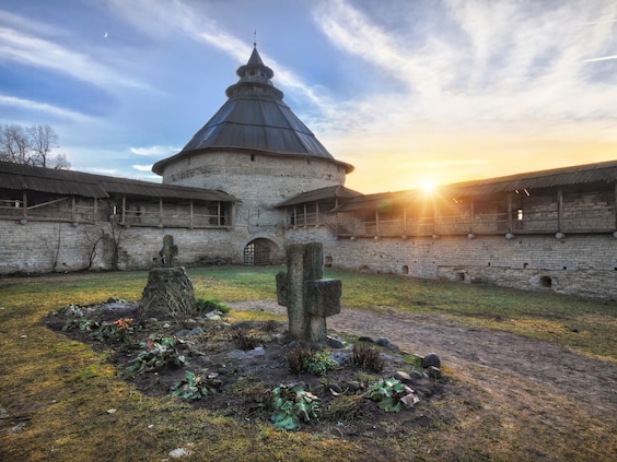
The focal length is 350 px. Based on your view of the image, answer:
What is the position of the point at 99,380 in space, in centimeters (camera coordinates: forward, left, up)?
(407, 235, -168)

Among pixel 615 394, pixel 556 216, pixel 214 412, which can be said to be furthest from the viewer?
pixel 556 216

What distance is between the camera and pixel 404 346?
570 cm

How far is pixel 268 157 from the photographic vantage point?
27.1 m

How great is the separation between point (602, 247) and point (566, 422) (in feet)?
36.2

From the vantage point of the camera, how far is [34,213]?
17544 millimetres

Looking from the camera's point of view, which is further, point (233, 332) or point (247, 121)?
point (247, 121)

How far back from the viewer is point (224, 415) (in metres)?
3.22

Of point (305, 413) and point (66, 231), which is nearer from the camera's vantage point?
point (305, 413)

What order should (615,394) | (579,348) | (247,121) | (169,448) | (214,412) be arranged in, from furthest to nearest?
(247,121)
(579,348)
(615,394)
(214,412)
(169,448)

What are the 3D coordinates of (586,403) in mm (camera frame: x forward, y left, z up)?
(3629, -2942, -1825)

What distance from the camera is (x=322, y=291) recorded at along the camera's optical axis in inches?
199

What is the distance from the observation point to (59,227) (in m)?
17.7

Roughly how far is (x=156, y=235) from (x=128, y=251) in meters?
1.82

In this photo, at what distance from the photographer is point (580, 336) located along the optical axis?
21.6ft

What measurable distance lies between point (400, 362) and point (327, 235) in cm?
1755

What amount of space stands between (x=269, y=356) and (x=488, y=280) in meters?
12.4

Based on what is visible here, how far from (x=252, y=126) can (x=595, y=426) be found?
29.0m

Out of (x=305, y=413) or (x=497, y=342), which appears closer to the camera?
(x=305, y=413)

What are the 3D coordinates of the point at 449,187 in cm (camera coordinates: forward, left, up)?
(1586, -640, 199)

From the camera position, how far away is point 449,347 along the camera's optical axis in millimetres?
5737

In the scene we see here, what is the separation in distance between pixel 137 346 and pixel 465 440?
4471mm

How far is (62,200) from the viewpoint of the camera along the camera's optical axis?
60.1 ft
